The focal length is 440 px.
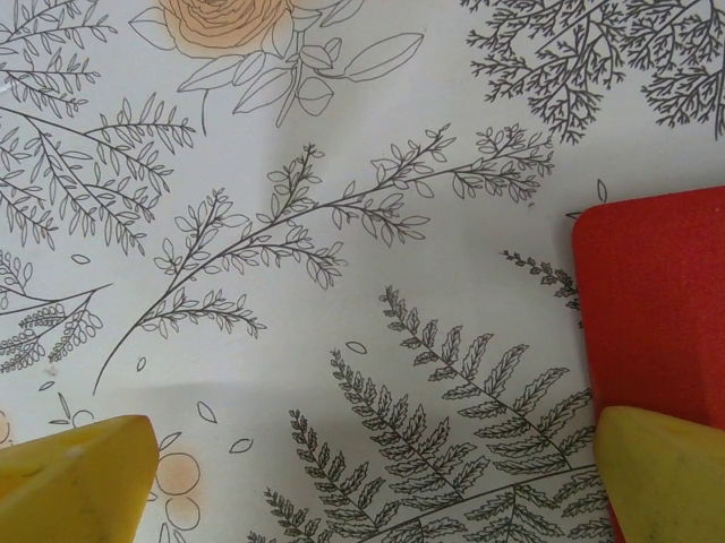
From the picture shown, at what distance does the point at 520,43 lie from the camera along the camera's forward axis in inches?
3.97

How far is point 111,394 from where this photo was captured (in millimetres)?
117

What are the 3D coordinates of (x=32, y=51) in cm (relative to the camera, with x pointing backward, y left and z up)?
(-12.5, 9.5, 6.3)

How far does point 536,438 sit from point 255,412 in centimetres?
6.7

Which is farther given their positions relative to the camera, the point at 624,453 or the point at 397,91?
the point at 397,91

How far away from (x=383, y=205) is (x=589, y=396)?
0.207 ft

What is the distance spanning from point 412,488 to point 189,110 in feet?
0.361

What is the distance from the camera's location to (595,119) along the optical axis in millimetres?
98

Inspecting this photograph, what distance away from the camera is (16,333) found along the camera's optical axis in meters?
0.123

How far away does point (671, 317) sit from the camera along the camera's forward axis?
9.0cm

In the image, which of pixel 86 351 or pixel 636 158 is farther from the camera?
pixel 86 351

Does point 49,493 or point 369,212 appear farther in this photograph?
point 369,212

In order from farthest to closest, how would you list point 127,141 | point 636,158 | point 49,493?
point 127,141 > point 636,158 > point 49,493

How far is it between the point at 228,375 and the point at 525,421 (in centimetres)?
7.2

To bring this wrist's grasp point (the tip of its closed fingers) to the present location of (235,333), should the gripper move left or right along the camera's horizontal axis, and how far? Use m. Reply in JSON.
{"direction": "left", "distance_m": 0.035}

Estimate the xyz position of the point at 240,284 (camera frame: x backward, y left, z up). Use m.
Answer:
(-0.112, 0.032, -0.003)

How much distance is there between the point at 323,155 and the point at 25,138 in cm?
8.8

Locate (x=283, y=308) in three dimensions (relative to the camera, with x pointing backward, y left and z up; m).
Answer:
(-0.109, 0.020, -0.009)

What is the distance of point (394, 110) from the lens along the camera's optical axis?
106 millimetres

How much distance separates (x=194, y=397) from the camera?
0.371ft

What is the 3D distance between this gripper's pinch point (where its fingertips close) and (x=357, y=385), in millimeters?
14

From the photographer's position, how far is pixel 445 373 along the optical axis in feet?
0.334

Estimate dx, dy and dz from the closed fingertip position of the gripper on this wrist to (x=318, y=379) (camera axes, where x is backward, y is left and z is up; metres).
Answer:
(-0.014, 0.013, 0.008)

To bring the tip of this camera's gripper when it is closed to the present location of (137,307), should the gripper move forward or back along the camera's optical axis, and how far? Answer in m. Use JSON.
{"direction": "forward", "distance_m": 0.023}

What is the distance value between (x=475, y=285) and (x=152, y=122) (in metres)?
0.094

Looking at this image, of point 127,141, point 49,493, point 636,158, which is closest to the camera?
point 49,493

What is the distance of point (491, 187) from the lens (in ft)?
0.332
